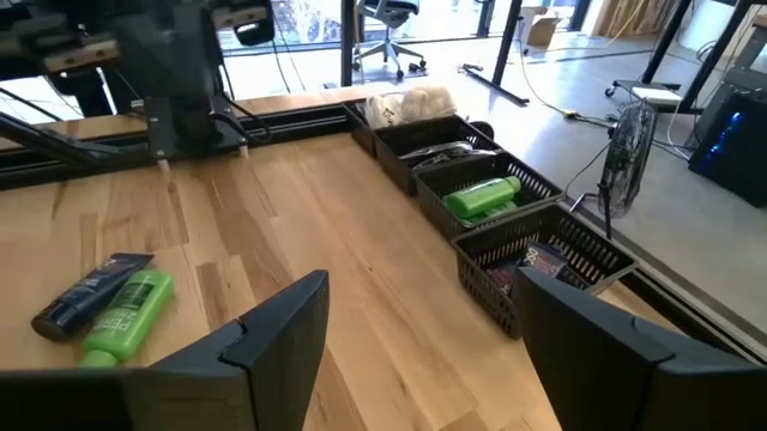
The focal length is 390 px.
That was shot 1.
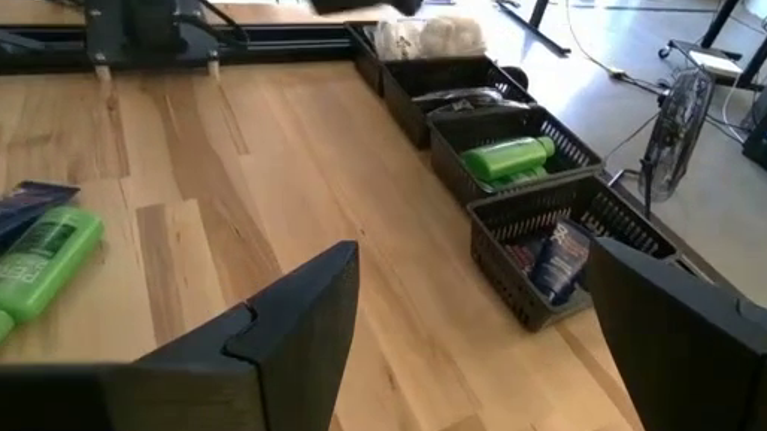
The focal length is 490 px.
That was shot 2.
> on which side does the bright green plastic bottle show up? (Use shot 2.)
left
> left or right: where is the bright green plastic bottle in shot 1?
left
